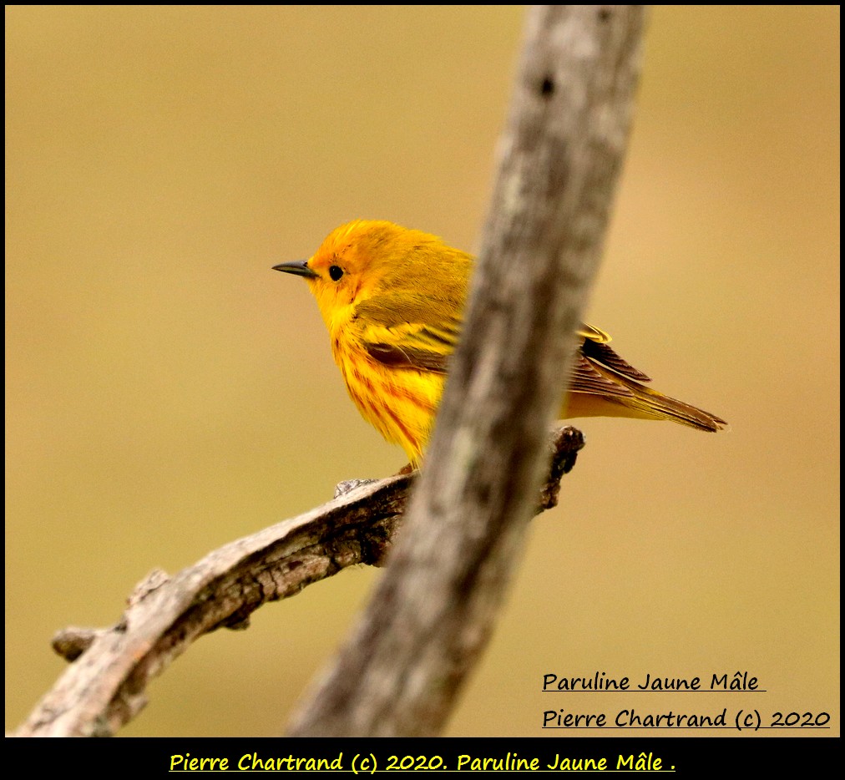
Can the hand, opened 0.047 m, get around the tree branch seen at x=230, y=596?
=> Yes.
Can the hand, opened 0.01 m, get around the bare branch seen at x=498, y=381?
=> No.
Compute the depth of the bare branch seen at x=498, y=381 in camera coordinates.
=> Approx. 32.9 cm.
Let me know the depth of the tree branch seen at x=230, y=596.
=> Approx. 41.0 cm.
